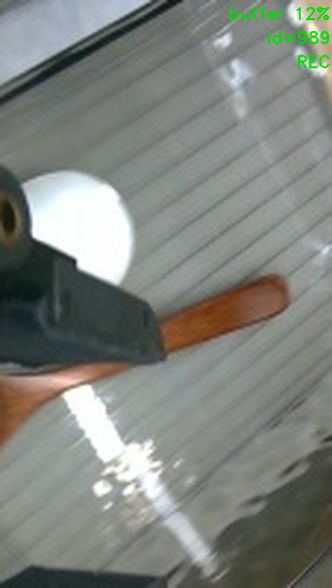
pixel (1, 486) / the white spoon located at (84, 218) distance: 94 mm
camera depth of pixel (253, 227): 260 mm
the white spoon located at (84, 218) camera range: 207 mm
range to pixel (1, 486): 212 mm
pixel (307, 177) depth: 271 mm
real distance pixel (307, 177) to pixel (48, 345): 211 mm
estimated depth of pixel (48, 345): 80 mm
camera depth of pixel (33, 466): 217 mm
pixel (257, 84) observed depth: 259 mm
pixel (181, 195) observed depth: 245 mm
